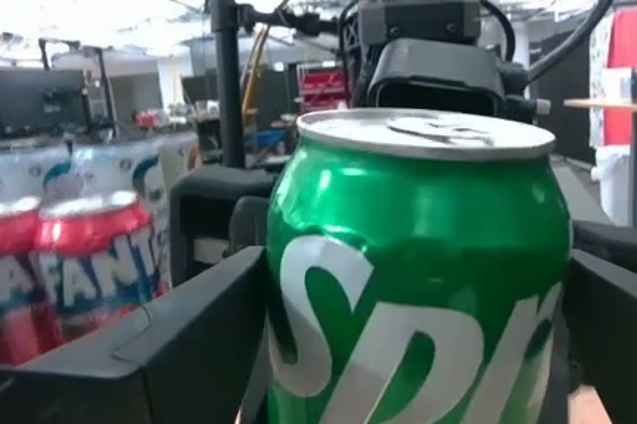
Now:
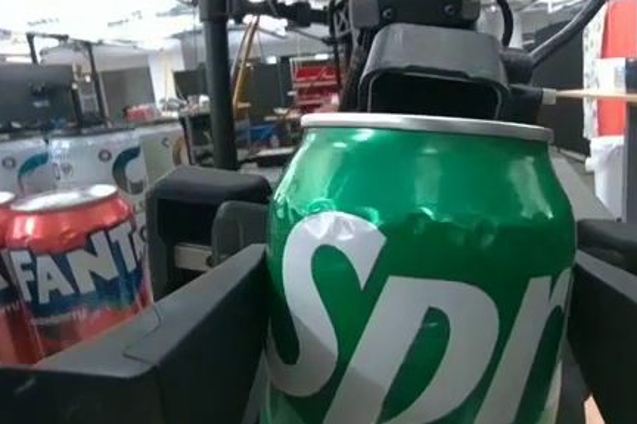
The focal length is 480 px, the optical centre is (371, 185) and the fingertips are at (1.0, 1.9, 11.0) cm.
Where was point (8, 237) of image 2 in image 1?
[36, 241]
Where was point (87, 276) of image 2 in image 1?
[109, 279]
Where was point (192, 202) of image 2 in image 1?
[211, 197]
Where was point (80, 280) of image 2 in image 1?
[102, 283]
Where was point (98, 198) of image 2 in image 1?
[119, 205]
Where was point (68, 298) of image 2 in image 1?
[91, 300]
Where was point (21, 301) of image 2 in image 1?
[47, 302]
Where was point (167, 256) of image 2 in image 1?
[187, 250]
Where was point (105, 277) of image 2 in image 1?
[125, 281]
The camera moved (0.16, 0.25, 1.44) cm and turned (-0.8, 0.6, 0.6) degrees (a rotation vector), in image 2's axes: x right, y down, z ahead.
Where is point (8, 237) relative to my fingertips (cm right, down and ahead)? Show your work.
Same point in image 1: (36, 241)
Lens distortion: small
Without the rotation = (36, 241) rotated by (0.8, -0.6, -0.6) degrees = (30, 238)
Shift in x = 30 - 8 = 22 px
Pixels from centre = 30 - 371 = -341 px
Depth = (focal length × move right - pixels from centre × move ahead) / shift = (480 × 0.16 - (-341) × 1.44) / 22 = (76.8 - (-491.04)) / 22 = 567.84 / 22 = 25.8 cm
Right of the camera ≈ -19.8 cm
Down from the camera ≈ 2.9 cm
From the fingertips = (right, down, depth) - fingertips = (-19.8, 2.9, 25.8) - (1.0, 1.9, 11.0) = (-20.8, 1.0, 14.8) cm
Between the fingers? no
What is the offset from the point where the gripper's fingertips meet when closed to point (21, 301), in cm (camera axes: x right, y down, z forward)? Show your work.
Same point in image 1: (47, 302)
Lens distortion: small
Without the rotation = (47, 302) rotated by (0.8, -0.6, -0.6) degrees = (42, 299)
Shift in x = 42 - 21 = 21 px
Pixels from centre = 42 - 371 = -329 px
Depth = (focal length × move right - pixels from centre × move ahead) / shift = (480 × 0.16 - (-329) × 1.44) / 21 = (76.8 - (-473.76)) / 21 = 550.56 / 21 = 26.2 cm
Right of the camera ≈ -19.4 cm
Down from the camera ≈ 6.4 cm
From the fingertips = (right, down, depth) - fingertips = (-19.4, 6.4, 26.2) - (1.0, 1.9, 11.0) = (-20.4, 4.5, 15.2) cm
Between the fingers? no
